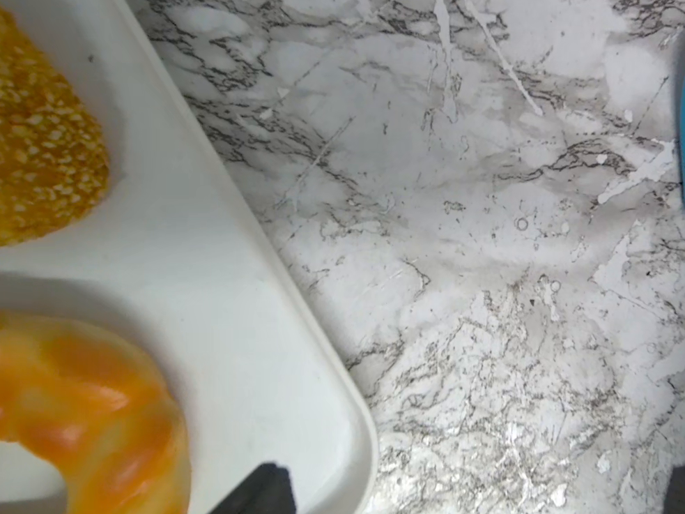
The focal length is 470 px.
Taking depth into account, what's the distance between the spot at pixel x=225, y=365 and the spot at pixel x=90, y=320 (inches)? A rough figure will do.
Roughly 2 inches.

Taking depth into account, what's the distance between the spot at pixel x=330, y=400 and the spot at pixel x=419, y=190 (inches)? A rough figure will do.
Roughly 3 inches.

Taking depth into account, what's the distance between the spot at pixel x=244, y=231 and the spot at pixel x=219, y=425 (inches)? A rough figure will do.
Roughly 3 inches.

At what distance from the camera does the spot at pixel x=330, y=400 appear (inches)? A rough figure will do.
Roughly 8 inches.

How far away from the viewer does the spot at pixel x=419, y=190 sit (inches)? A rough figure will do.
Roughly 7 inches.

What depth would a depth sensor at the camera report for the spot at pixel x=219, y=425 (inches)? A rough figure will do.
Roughly 8 inches.

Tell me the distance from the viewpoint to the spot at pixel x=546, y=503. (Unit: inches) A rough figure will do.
Roughly 8 inches.

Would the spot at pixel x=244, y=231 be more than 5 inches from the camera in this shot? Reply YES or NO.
YES.

